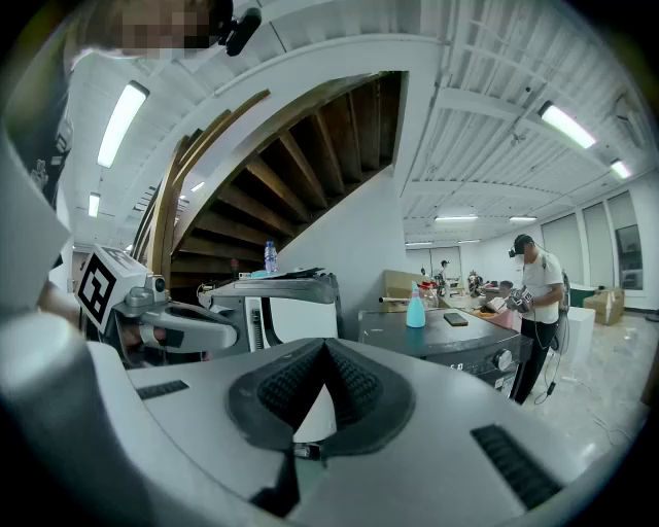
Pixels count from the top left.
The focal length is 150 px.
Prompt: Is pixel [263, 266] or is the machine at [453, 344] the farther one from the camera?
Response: Pixel [263, 266].

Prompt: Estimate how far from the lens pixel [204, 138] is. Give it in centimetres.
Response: 84.1 cm.

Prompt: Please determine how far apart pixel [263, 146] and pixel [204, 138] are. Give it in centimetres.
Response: 67.5 cm.

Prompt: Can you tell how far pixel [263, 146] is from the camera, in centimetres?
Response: 76.2 cm.

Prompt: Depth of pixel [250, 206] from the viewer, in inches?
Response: 46.8 in.

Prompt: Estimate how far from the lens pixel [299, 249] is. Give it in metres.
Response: 1.977 m.

